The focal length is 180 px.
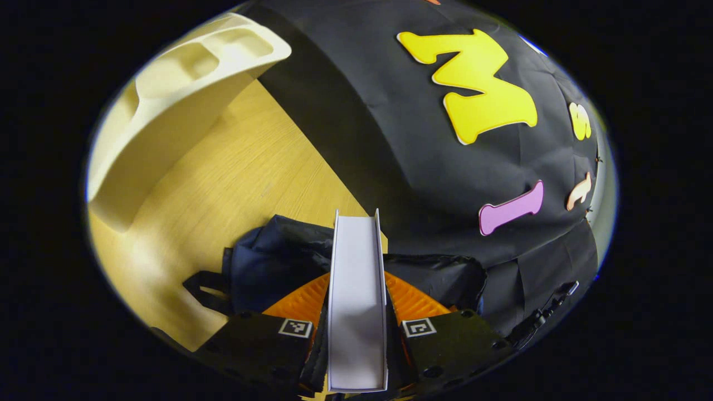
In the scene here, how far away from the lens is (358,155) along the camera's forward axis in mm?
412

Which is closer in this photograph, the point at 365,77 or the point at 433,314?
the point at 433,314

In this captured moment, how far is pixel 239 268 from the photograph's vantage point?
16.4cm

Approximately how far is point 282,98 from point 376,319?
1.567 ft

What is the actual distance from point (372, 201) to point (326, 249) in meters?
0.291

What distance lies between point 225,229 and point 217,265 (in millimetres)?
57

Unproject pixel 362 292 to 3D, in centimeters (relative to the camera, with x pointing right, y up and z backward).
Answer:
(0.4, -6.8, -10.5)

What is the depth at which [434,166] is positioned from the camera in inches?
15.37

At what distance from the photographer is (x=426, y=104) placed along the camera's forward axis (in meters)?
0.298

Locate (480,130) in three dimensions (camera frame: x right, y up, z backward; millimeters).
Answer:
(294, 194, -305)

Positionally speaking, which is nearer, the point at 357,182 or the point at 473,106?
the point at 473,106

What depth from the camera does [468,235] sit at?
1.632 ft

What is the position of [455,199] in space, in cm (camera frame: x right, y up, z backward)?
(27.6, 1.0, -43.3)

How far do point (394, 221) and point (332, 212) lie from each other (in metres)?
0.221

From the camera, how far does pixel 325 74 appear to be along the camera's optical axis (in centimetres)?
27.2

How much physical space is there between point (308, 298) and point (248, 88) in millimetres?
447

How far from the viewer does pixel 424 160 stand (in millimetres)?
386

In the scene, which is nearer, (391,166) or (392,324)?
(392,324)

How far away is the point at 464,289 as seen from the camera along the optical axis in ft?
0.556

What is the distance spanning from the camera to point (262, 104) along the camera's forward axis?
293mm

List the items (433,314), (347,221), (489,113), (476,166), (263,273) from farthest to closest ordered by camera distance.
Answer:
(476,166), (489,113), (263,273), (347,221), (433,314)

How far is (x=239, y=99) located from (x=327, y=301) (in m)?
0.402

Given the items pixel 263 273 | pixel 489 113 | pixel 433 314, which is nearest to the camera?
pixel 433 314
